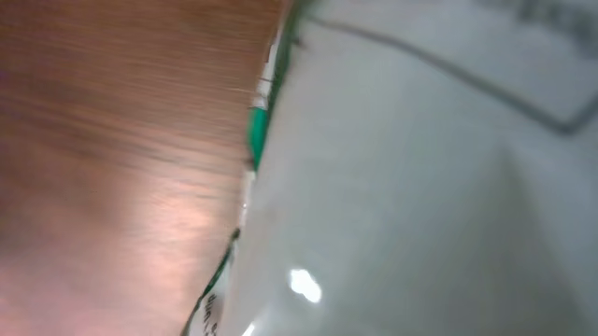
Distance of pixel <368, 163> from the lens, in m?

0.135 metres

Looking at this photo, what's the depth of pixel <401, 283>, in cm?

13.4 centimetres

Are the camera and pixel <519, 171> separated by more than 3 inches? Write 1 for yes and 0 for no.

1

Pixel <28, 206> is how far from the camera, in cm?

25.2 centimetres

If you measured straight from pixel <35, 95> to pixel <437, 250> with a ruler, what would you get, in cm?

26.5 centimetres

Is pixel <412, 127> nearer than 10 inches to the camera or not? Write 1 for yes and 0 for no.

1

